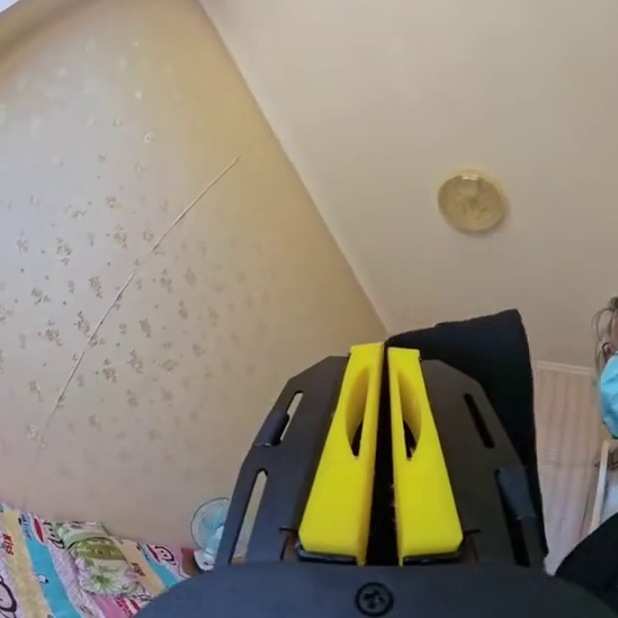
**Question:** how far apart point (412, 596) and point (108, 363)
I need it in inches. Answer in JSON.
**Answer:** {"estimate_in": 66}

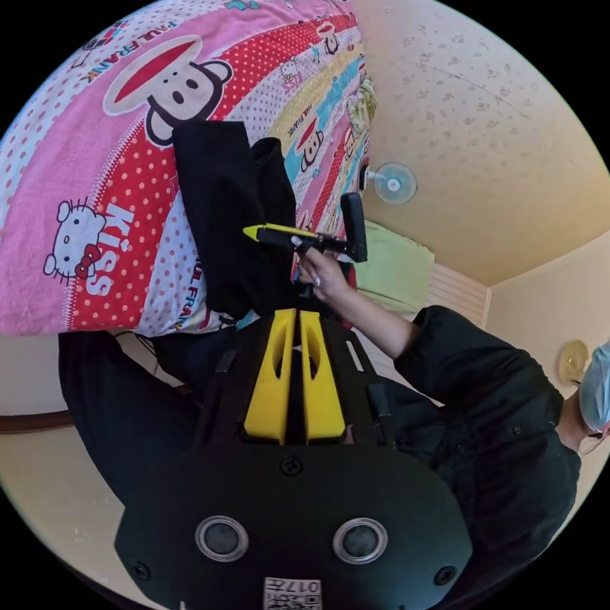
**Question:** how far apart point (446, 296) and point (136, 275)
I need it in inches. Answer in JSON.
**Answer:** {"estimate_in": 127}

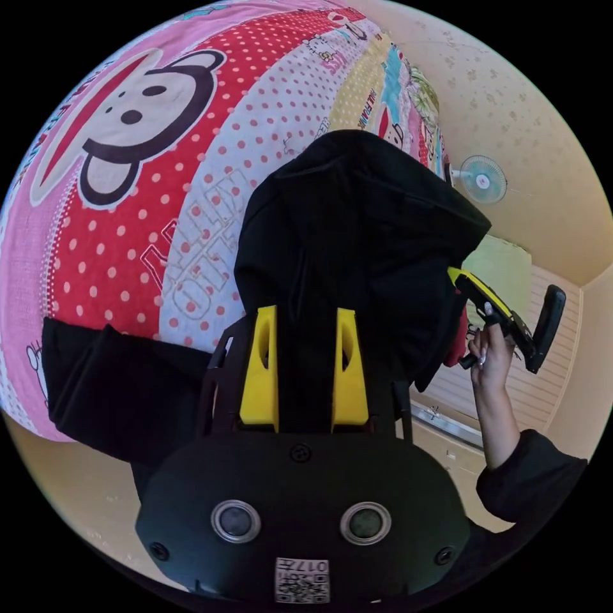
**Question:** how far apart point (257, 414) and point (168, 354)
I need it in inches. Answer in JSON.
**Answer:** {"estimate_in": 5}

